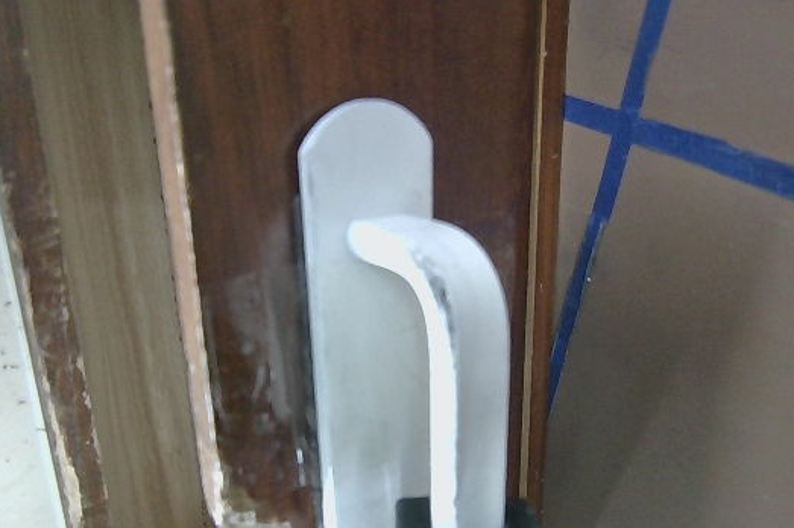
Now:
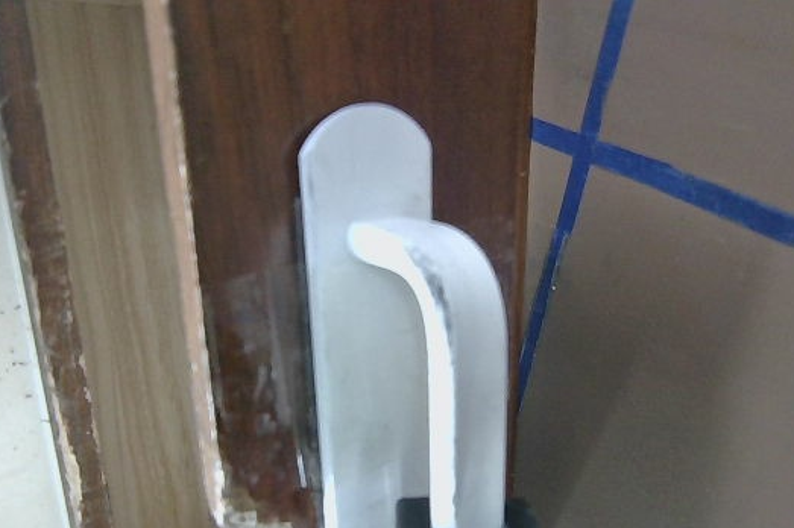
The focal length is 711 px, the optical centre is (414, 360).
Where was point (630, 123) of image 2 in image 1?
[678, 97]
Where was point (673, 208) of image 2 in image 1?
[727, 189]
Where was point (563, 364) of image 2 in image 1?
[600, 361]
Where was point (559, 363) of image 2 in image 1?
[594, 360]
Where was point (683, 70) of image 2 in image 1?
[740, 36]
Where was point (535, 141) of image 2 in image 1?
[568, 121]
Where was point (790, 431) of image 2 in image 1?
out of view
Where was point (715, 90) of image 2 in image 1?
[778, 56]
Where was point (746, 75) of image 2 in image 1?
out of view
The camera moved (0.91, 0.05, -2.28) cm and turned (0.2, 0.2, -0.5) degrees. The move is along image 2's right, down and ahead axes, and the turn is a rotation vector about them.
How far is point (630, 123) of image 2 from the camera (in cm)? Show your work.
Match in image 1: (678, 97)
Lens distortion: small
With the camera's turn undone = (678, 97) rotated by (-0.2, -0.2, 0.5) degrees = (677, 102)
Shift in x = 677 − 630 = 47 px
Pixels from centre = 677 − 414 = 263 px
Depth = (focal length × move right − pixels from centre × move ahead) ÷ shift = (711 × 0.91 − 263 × (-2.28)) ÷ 47 = (647.01 − (-599.64)) ÷ 47 = 1246.65 ÷ 47 = 26.5 cm
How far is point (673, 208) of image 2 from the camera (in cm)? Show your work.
Match in image 1: (727, 189)
Lens distortion: small
With the camera's turn undone = (727, 189) rotated by (-0.2, -0.2, 0.5) degrees = (725, 195)
Shift in x = 725 − 673 = 52 px
Pixels from centre = 725 − 414 = 311 px
Depth = (focal length × move right − pixels from centre × move ahead) ÷ shift = (711 × 0.91 − 311 × (-2.28)) ÷ 52 = (647.01 − (-709.08)) ÷ 52 = 1356.09 ÷ 52 = 26.1 cm
